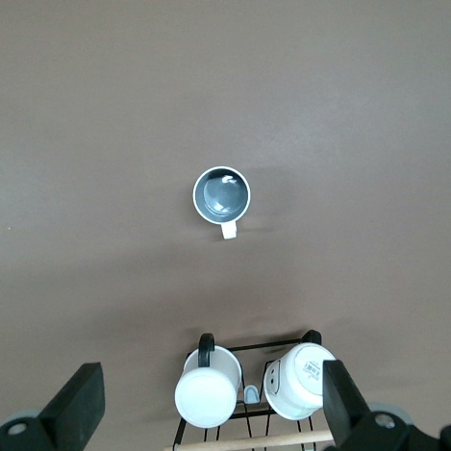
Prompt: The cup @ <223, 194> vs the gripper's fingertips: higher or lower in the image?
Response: The cup @ <223, 194> is higher in the image.

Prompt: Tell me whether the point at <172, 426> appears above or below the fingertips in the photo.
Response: The point at <172, 426> appears below the fingertips in the photo.

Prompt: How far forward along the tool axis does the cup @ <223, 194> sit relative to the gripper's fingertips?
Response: Ignoring sideways offset, the cup @ <223, 194> is ahead of the fingertips along the gripper's pointing direction by 43.7 cm.

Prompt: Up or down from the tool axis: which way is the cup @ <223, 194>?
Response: In the tool frame, pointing straight at the cup @ <223, 194> requires the gripper to move up.

